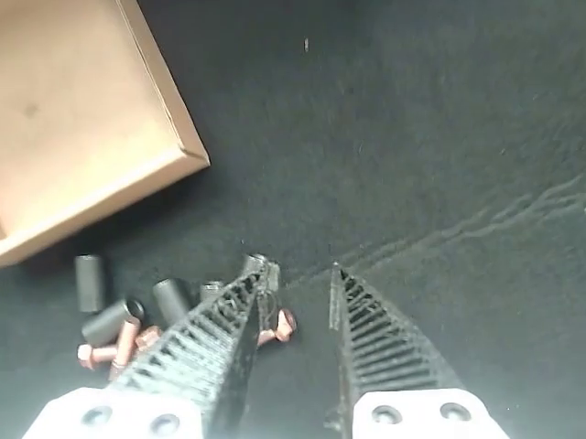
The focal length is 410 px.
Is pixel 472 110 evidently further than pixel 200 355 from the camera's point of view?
Yes

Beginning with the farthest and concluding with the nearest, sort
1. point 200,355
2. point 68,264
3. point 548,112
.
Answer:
1. point 68,264
2. point 548,112
3. point 200,355

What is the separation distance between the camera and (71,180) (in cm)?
26.5

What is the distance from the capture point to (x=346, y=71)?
24.4cm

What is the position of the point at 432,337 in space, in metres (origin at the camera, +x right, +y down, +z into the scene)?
(0.082, 0.072, 0.241)

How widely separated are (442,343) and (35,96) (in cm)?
29.5

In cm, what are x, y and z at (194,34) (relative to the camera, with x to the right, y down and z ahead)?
(-5.9, -11.0, 25.8)

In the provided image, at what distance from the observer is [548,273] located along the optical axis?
0.231m

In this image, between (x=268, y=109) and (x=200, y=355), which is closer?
(x=200, y=355)

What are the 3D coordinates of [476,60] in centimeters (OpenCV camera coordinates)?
(10.5, -8.6, 23.5)

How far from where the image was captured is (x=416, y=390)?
82mm

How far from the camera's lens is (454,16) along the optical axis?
236 mm

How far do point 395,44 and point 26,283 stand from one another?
0.916ft

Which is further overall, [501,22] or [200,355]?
[501,22]

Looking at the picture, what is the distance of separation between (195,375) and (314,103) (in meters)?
0.192

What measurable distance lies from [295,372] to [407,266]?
0.307ft

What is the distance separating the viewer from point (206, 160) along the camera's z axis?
23.8cm

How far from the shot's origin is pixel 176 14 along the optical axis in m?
0.259

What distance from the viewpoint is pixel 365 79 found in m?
0.243

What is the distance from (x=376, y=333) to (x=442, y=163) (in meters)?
0.164

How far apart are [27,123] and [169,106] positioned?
0.115 meters

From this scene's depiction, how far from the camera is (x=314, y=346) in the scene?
0.826 feet

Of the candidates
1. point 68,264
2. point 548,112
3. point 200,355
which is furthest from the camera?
point 68,264
